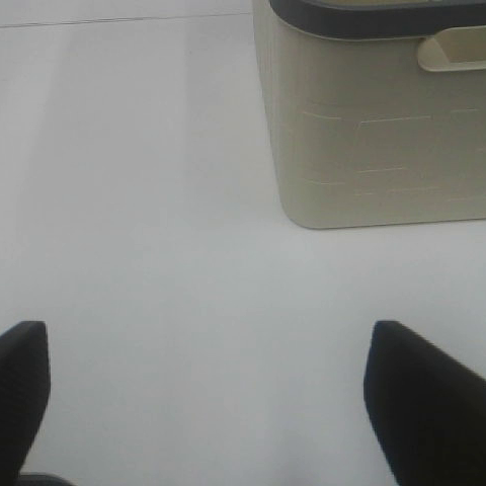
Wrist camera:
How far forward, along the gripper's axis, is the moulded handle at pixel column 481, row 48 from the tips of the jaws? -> That'd be 216 mm.
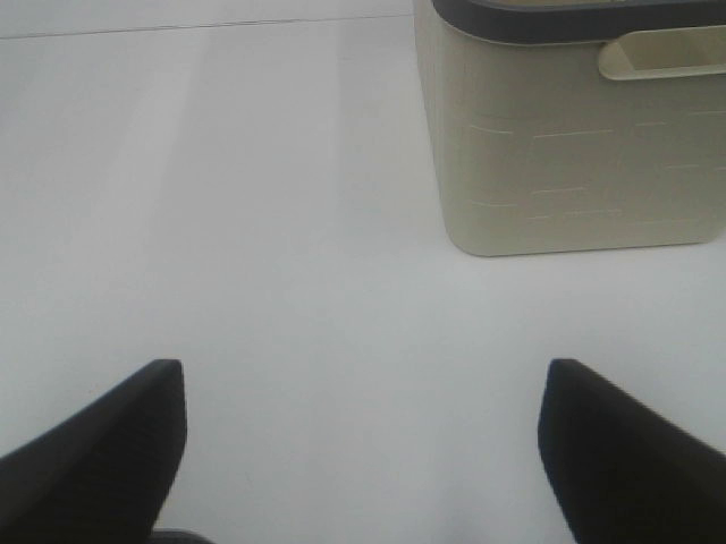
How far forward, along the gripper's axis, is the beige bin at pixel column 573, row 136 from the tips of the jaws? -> That'd be 227 mm.
